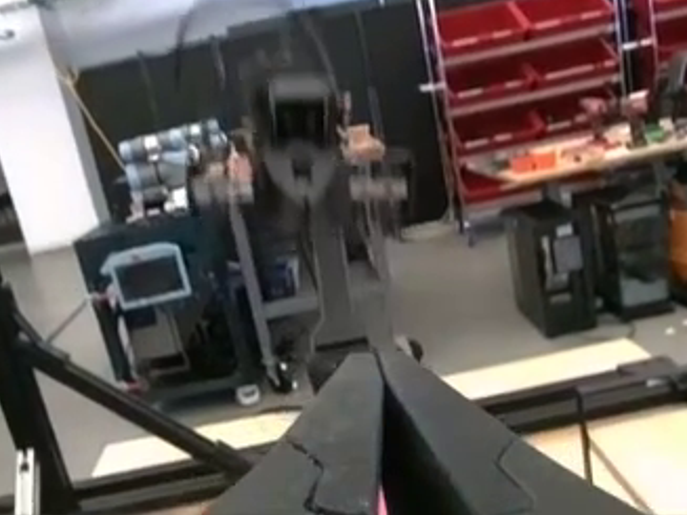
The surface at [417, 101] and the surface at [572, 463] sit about 3.17 m from each other.
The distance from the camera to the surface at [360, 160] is 0.54 m.
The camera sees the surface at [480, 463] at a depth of 0.07 m.
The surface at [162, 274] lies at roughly 2.45 m from the camera.
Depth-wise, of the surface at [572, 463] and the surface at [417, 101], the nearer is the surface at [572, 463].
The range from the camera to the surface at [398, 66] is 3.65 m.
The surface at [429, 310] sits 3.23 m from the camera.
